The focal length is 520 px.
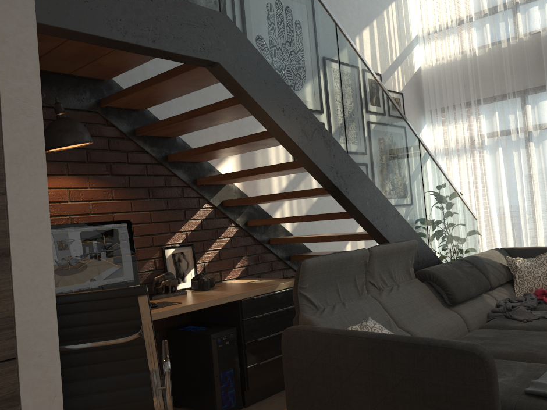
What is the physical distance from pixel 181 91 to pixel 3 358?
199cm

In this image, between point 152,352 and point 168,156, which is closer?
point 152,352

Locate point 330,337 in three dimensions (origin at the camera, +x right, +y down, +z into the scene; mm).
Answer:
(271, 624, 2444)

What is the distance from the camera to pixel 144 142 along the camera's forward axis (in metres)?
3.60

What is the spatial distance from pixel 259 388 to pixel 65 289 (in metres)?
1.43

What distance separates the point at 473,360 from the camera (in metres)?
1.99

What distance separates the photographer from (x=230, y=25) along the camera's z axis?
8.65 ft

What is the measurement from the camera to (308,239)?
418cm

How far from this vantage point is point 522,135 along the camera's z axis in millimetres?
5988

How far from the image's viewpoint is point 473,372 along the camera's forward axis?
198 cm

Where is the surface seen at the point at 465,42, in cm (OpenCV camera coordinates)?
(243, -205, 651)

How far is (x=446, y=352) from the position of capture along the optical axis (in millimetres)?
2057

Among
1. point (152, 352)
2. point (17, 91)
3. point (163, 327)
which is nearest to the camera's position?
point (17, 91)

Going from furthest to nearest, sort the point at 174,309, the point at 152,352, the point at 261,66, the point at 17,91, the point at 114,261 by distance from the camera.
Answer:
the point at 114,261, the point at 174,309, the point at 261,66, the point at 152,352, the point at 17,91

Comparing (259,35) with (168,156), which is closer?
(259,35)

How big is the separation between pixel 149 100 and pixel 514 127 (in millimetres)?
4510

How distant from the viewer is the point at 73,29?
6.55ft

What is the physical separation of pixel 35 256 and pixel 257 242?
2783mm

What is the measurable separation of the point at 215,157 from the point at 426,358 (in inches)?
85.9

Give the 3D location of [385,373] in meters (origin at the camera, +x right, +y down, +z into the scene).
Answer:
(0.48, 0.73, 2.24)

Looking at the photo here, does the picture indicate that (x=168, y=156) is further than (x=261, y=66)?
Yes

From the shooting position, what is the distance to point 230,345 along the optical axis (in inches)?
130

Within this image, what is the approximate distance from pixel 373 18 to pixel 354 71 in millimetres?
2940
